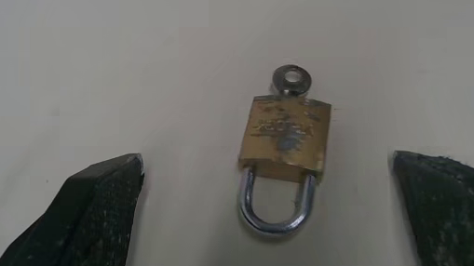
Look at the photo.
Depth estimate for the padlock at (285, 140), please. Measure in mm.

Depth: 100 mm.

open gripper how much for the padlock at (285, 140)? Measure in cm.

Probably around 2.3 cm.

